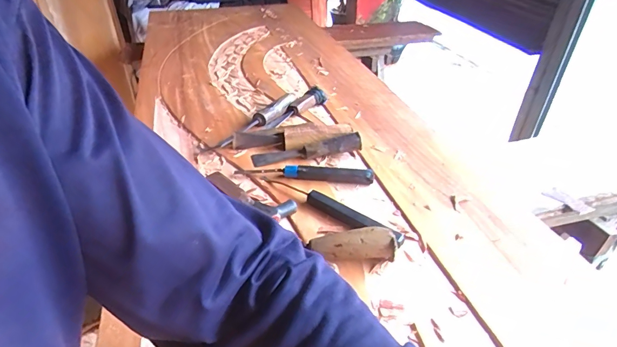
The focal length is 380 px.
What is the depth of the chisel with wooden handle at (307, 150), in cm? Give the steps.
Edges: (252, 163), (361, 140)
True size ≈ 19.7 cm
Size in the image = sqrt((361 - 252)^2 + (163 - 140)^2) = 111 px
Depth = focal length * true size / size in the image = 380 * 19.7 / 111 = 67.4 cm
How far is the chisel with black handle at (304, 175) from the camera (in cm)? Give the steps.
Edges: (234, 171), (373, 180)
True size ≈ 22.9 cm
Size in the image = sqrt((373 - 234)^2 + (180 - 171)^2) = 139 px
Depth = focal length * true size / size in the image = 380 * 22.9 / 139 = 62.6 cm
